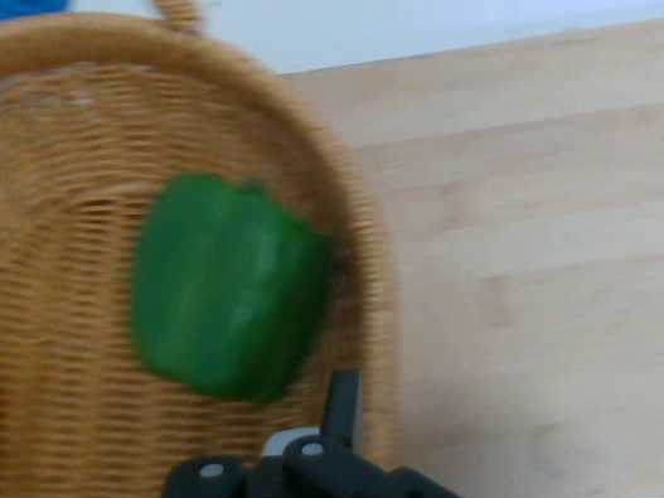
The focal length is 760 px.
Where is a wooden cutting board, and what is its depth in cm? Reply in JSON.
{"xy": [580, 240], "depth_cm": 33.3}
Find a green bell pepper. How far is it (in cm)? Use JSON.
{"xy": [227, 288], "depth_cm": 26.7}
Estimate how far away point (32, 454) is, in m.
0.317
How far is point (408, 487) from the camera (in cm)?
11.6
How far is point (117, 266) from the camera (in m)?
0.336
